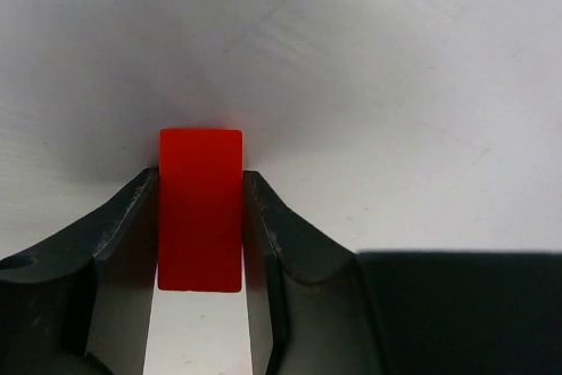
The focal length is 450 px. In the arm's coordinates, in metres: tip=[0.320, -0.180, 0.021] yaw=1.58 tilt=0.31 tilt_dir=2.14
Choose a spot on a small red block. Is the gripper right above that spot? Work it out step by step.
Small red block: pixel (201, 160)
Where the gripper would land: (202, 178)
Gap right in the image ≈ -0.002 m
Gap up in the image ≈ 0.016 m
Image right, in the arm's axes = (cos(yaw), sin(yaw)) = (cos(1.58), sin(1.58)) = (-0.009, 1.000)
Image up, in the arm's axes = (-sin(yaw), cos(yaw)) = (-1.000, -0.009)
Move = gap right × image right + gap up × image up = -0.002 × (-0.009, 1.000) + 0.016 × (-1.000, -0.009) = (-0.016, -0.002) m
New position = tip + move = (0.320, -0.180) + (-0.016, -0.002) = (0.304, -0.182) m
Length of the move = √((-0.016)² + (-0.002)²) = 0.016 m
Lined up (within 0.02 m)? 0.016 < 0.02, so yes
